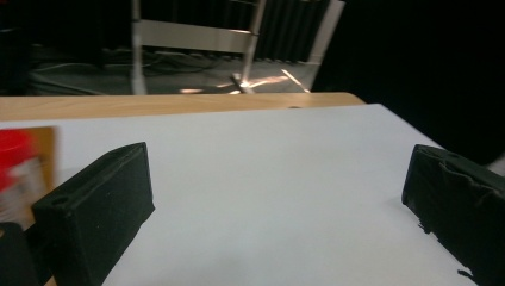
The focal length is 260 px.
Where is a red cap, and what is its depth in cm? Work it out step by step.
Position in the image: (16, 147)
Edges: (17, 130), (17, 163)
Size in the image = 163 - 130 = 33 px
Physical size ≈ 1.8 cm
Depth = focal length × physical size / size in the image = 260 × 1.8 / 33 = 14.2 cm
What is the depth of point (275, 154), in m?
0.400
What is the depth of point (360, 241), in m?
0.305
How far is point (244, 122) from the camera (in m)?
0.450
